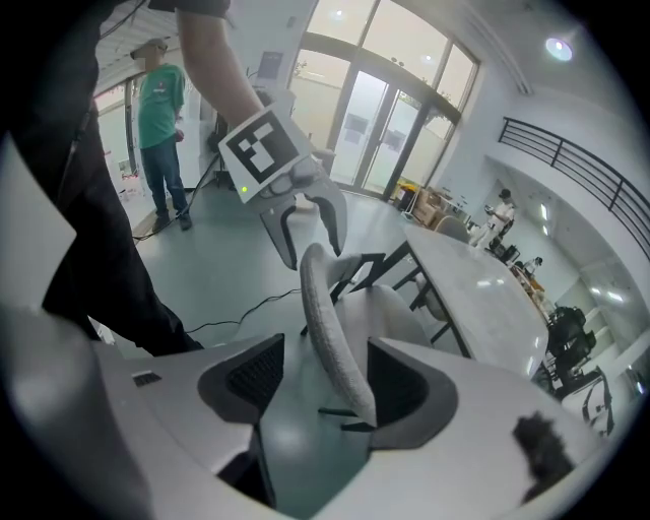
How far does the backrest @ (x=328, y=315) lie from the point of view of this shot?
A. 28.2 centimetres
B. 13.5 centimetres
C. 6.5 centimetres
B

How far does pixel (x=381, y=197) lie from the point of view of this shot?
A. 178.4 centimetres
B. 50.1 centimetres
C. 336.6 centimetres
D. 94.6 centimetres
C

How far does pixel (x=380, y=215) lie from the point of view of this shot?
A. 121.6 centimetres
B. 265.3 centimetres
B

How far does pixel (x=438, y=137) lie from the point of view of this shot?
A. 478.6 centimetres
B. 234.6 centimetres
B

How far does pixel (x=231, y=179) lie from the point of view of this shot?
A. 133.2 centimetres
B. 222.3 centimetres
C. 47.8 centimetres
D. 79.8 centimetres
B

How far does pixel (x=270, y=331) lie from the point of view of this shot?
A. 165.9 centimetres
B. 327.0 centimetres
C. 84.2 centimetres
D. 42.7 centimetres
C

